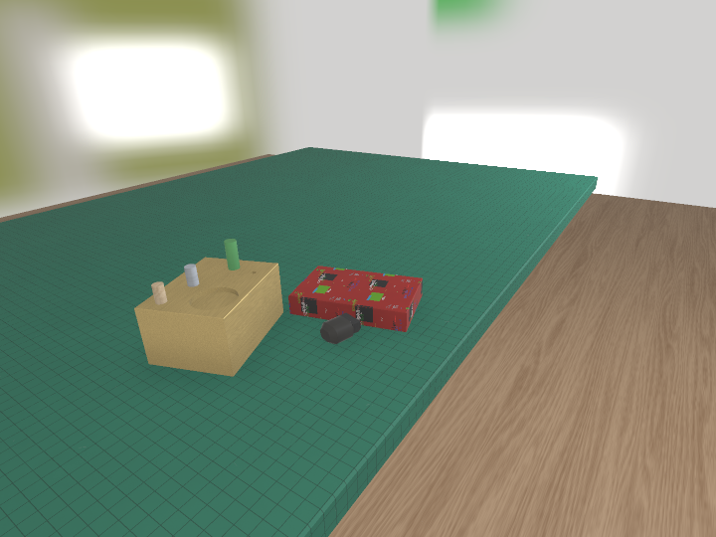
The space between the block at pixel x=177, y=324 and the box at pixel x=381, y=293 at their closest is 9 mm.
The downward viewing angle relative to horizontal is 25°.
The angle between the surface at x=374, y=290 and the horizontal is 0°.
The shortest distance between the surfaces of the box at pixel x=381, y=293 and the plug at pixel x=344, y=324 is 5 mm.
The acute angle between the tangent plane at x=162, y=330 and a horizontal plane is 90°.
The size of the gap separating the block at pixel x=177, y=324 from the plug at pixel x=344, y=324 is 59 mm.
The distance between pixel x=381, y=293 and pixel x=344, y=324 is 67 mm.
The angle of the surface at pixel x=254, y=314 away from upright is 0°.
